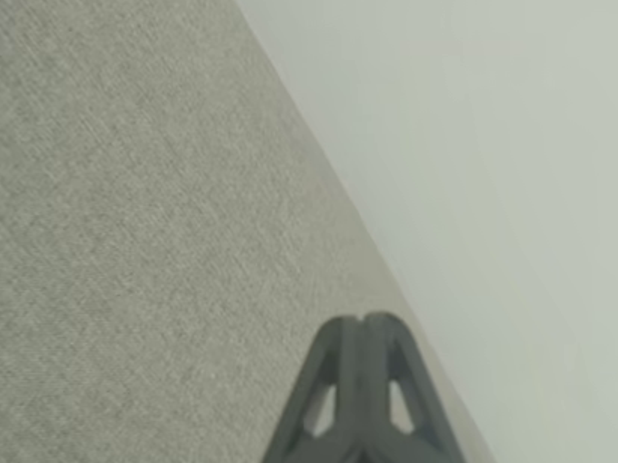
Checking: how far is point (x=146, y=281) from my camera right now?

About 25.8 cm.

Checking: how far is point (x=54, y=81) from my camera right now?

About 25.6 cm.

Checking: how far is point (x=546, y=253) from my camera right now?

About 70.6 cm.

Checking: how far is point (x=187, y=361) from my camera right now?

About 26.2 cm.

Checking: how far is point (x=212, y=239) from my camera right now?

About 30.3 cm.

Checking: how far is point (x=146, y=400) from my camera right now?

About 23.8 cm.

